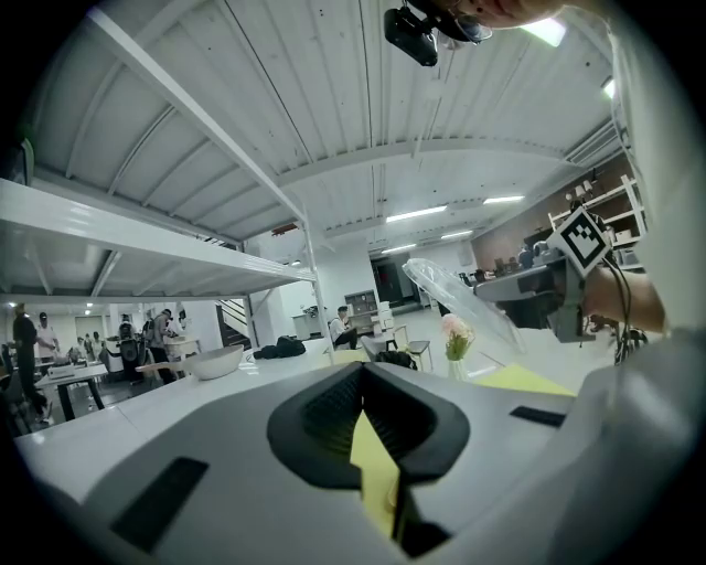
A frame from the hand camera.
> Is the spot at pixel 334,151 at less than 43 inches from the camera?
no
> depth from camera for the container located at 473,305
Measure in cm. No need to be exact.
20 centimetres
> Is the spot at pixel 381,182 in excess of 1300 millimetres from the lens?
yes
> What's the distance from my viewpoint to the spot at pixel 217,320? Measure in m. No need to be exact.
2.50 metres
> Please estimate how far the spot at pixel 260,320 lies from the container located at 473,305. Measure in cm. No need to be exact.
134 centimetres
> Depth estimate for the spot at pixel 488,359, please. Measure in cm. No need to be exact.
179 centimetres
